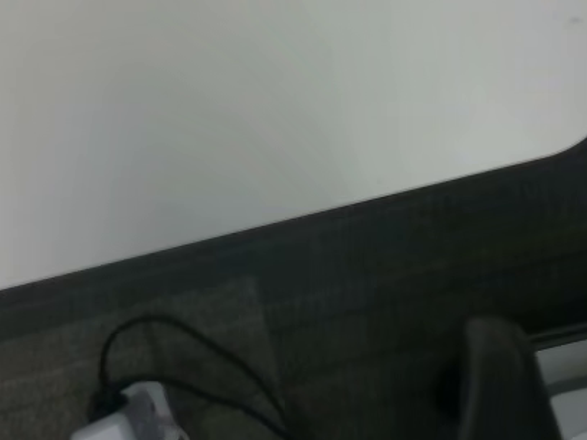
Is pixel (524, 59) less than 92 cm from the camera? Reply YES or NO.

YES.

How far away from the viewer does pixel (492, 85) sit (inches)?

The depth is 16.9 in.

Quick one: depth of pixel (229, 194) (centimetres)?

Estimated at 43.7 cm.

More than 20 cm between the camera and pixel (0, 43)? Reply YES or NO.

YES.

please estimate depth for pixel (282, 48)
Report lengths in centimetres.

43.4 cm, roughly.

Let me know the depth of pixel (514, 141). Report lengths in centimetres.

Around 42.8 cm.

